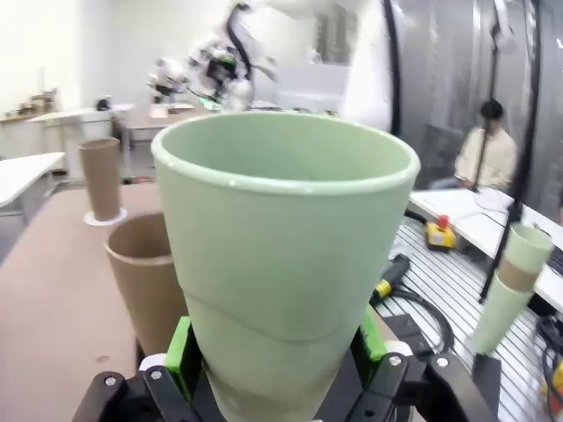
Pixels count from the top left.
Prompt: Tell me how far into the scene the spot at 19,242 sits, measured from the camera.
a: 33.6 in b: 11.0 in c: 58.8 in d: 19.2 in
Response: d

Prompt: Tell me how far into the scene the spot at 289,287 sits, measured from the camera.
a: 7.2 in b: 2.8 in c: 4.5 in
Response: b

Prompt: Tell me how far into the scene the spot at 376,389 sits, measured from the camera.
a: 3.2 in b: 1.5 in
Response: a

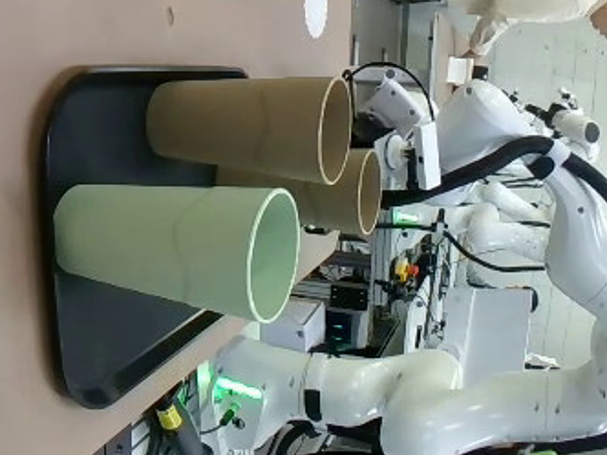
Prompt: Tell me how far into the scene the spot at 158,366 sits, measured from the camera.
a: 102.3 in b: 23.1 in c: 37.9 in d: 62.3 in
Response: b

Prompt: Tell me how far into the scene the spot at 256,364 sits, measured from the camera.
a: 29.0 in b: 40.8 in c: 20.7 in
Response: b

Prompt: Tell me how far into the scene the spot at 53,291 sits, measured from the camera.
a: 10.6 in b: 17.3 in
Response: b

